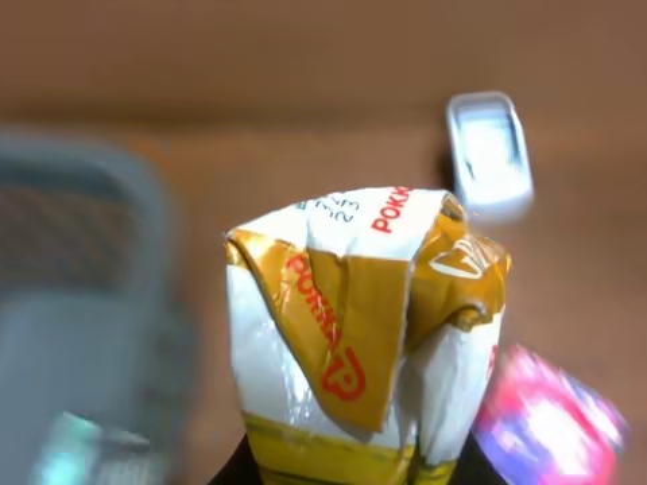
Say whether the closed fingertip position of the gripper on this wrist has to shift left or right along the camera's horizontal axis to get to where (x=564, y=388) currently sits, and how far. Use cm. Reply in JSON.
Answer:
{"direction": "right", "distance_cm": 24.5}

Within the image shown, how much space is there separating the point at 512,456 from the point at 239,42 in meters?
0.54

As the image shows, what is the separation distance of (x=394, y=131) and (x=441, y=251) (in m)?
0.60

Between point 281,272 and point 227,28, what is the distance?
0.51 m

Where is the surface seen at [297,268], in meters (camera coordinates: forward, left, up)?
(0.072, 0.004, -0.004)

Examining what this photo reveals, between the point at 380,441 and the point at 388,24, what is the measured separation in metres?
0.52

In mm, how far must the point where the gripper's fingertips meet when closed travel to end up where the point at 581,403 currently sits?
441

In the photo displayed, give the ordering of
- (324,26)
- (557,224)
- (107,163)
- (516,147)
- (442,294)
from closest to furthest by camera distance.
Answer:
(442,294)
(107,163)
(324,26)
(516,147)
(557,224)

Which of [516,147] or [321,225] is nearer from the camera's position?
[321,225]

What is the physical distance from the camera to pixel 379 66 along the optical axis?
1.823ft

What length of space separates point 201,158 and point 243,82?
12.0 cm

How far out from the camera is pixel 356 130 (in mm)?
637

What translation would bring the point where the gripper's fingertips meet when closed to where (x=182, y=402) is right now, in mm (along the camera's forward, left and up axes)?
(393, 159, -142)

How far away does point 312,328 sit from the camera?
6.9 cm

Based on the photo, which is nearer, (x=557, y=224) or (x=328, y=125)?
(x=557, y=224)

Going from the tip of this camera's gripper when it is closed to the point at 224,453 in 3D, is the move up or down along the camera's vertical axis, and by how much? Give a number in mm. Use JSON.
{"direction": "down", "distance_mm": 191}

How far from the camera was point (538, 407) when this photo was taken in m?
0.43

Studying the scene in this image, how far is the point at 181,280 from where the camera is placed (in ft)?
1.80

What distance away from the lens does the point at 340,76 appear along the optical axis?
56.9cm

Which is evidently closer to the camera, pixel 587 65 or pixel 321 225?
pixel 321 225

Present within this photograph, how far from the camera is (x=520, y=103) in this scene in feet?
2.04

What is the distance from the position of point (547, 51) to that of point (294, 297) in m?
0.60

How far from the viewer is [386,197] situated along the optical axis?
0.08 m

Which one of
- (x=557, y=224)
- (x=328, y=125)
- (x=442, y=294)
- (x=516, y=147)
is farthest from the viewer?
(x=328, y=125)

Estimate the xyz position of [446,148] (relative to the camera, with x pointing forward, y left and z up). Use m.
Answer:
(0.623, -0.178, 0.135)

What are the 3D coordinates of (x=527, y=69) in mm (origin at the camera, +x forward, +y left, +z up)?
(564, -271, 230)

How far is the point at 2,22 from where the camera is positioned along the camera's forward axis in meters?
0.49
